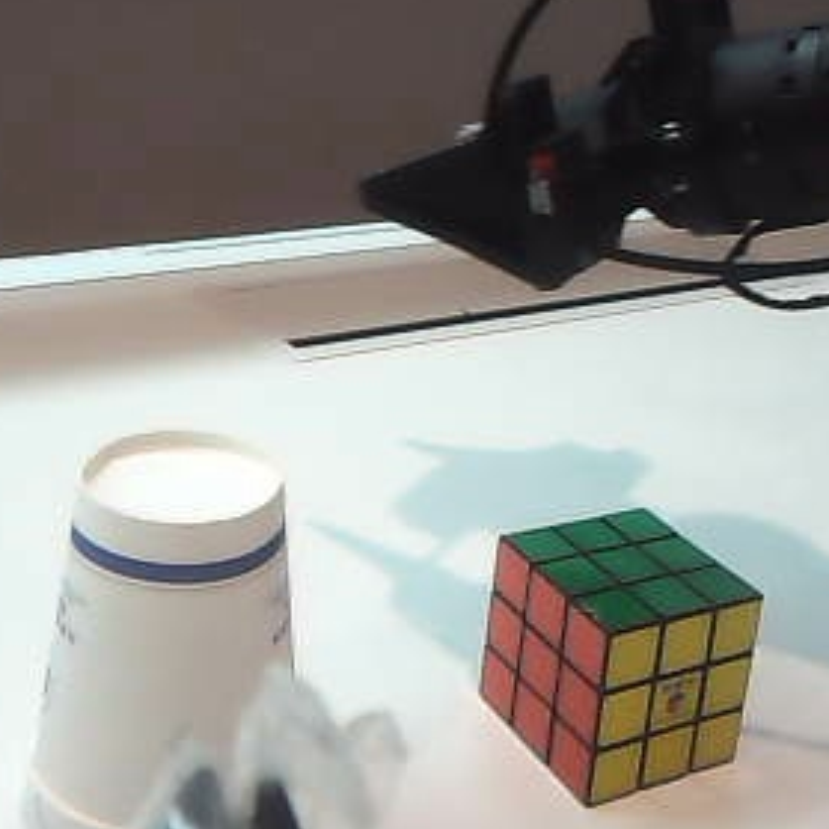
[request] Give your best guess for how wide the puzzle cube is.
A. 0.02 meters B. 0.15 meters C. 0.08 meters D. 0.04 meters
[reply] C. 0.08 meters
